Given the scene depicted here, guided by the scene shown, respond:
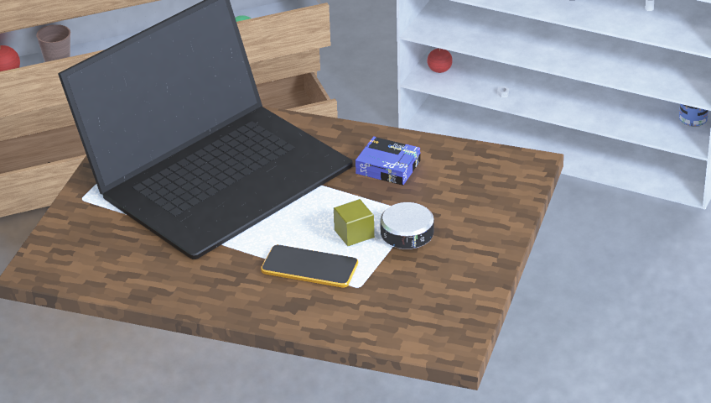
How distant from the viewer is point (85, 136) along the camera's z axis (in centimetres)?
312.9

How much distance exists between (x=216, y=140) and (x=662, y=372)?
1217mm

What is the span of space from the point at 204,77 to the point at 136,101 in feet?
0.463

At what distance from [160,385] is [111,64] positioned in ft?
3.432

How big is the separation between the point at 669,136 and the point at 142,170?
161.0 centimetres

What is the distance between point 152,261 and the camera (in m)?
3.040

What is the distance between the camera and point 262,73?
4415 mm

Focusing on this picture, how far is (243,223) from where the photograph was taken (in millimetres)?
3090

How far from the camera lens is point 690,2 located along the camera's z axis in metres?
4.347

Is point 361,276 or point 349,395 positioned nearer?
point 361,276

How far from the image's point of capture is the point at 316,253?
119.34 inches

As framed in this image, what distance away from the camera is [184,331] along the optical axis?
2.939 metres

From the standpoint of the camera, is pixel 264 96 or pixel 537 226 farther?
pixel 264 96

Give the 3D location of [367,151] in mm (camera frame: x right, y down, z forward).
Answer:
(20, -83, 3208)

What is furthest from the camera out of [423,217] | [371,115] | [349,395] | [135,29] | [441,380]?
[371,115]

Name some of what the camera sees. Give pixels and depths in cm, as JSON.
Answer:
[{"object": "box", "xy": [387, 160], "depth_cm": 318.6}, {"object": "can", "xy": [407, 226], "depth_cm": 303.6}]

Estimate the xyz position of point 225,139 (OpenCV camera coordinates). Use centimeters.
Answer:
(-22.1, -10.5, 327.4)

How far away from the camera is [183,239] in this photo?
306.2cm
